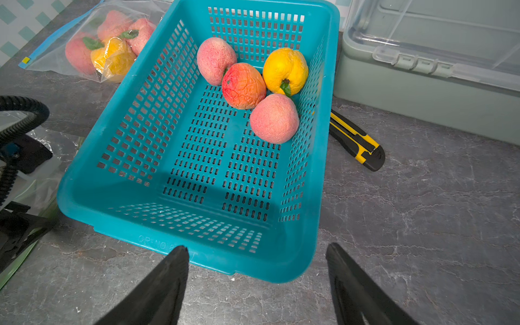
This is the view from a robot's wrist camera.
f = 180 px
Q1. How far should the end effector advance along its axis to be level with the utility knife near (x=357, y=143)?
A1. I'd say 200 mm.

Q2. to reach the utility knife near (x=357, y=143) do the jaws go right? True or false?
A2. True

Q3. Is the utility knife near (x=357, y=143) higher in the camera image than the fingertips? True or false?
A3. True.

